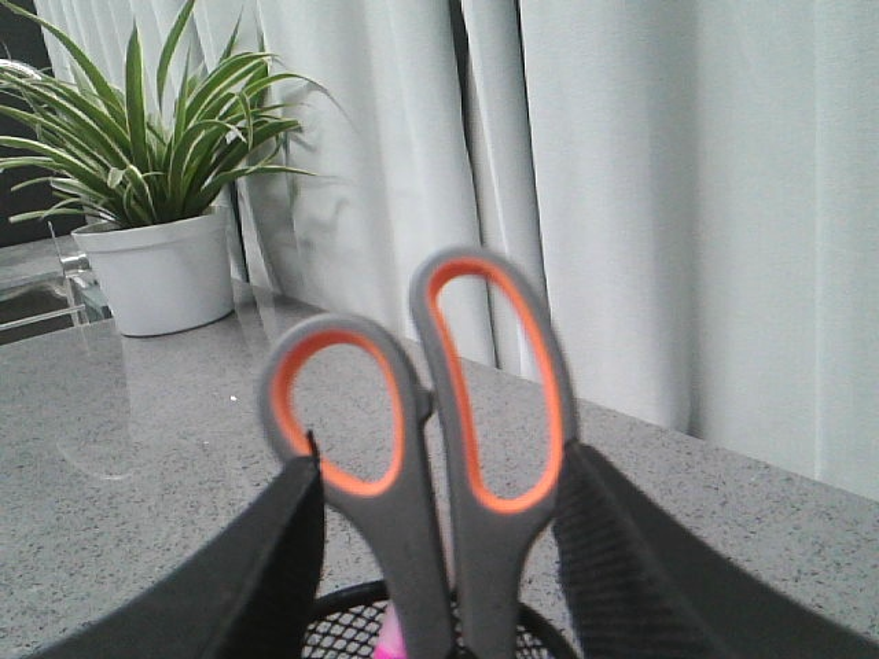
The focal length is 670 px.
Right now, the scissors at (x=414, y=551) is 0.011 meters from the gripper tips.
